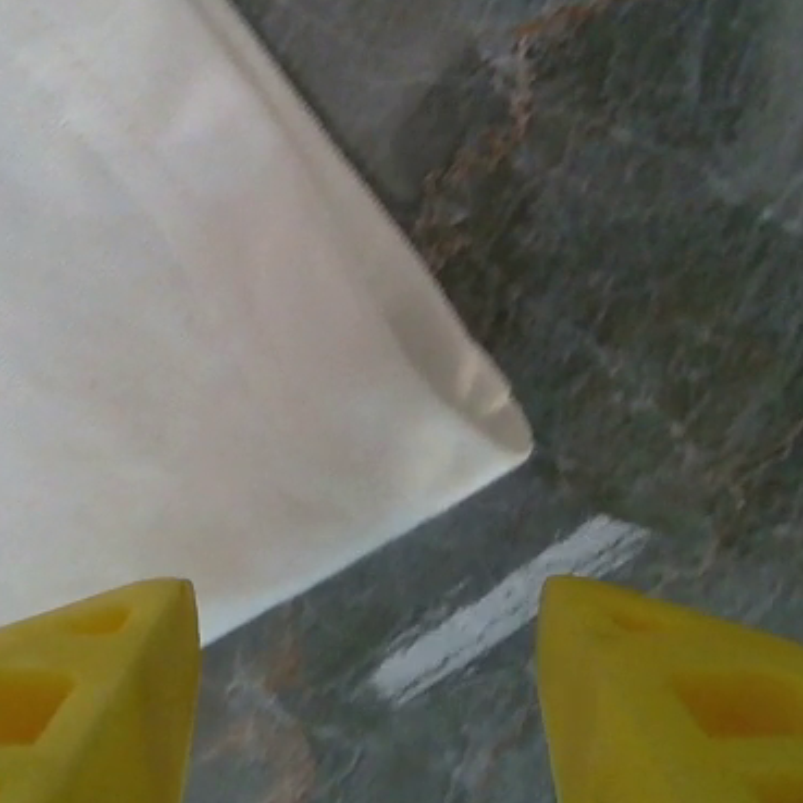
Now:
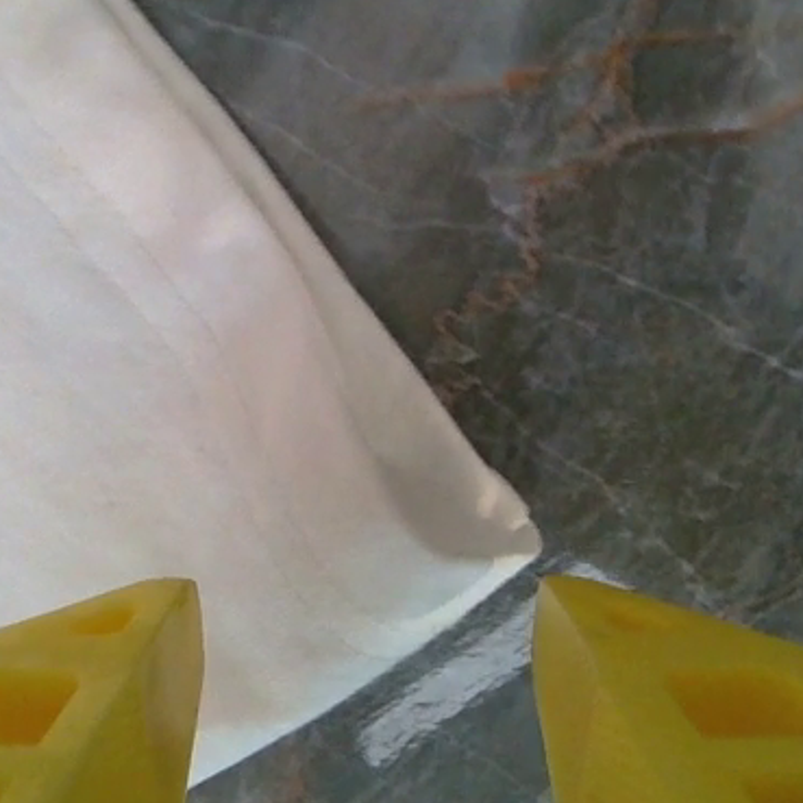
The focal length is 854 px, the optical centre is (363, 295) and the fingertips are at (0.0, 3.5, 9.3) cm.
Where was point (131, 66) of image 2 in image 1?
out of view
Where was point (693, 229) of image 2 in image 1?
[686, 77]
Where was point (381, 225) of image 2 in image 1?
[369, 83]
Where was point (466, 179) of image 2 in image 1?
[455, 31]
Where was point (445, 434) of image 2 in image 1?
[434, 306]
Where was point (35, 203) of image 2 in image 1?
[14, 69]
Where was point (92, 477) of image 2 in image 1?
[78, 355]
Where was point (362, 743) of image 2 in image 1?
[354, 617]
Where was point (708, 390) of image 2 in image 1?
[700, 245]
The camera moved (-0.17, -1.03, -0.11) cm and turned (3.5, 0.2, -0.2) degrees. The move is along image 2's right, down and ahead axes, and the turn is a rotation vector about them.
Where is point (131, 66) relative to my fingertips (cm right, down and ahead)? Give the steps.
Match in image 1: out of view, so can't triangulate
Depth by eye ≈ 10.4 cm
Right of the camera = (x - centre x) · depth / focal length = (131 - 363) · 10.4 / 854 = -2.8 cm
Down from the camera = (y - centre y) · depth / focal length = (66 - 295) · 10.4 / 854 = -2.8 cm
From the fingertips = (right, down, depth) - fingertips = (-2.8, -2.8, 10.4) - (0.0, 3.5, 9.3) = (-2.8, -6.3, 1.1) cm
If I closed now, would that point be between the fingertips? no
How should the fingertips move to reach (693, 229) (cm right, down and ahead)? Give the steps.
Match in image 1: (686, 77)
Lens distortion: small
Corrected for the turn = (686, 77) rotated by (-3.5, -0.2, 0.2) degrees = (679, 133)
Shift in y = 133 - 229 = -96 px
Pixels from centre = 133 - 295 = -162 px
Depth = (focal length · move down - pixels from centre · move ahead) / shift = (854 · (-1.03) - (-162) · (-0.11)) / (-96) = (-879.62 - 17.82) / (-96) = -897.44 / (-96) = 9.3 cm
Right of the camera = (x - centre x) · depth / focal length = (693 - 363) · 9.3 / 854 = 3.6 cm
Down from the camera = (y - centre y) · depth / focal length = (229 - 295) · 9.3 / 854 = -0.7 cm
From the fingertips = (right, down, depth) - fingertips = (3.6, -0.7, 9.3) - (0.0, 3.5, 9.3) = (3.6, -4.2, 0.0) cm
If I closed now, would that point be between the fingertips? no
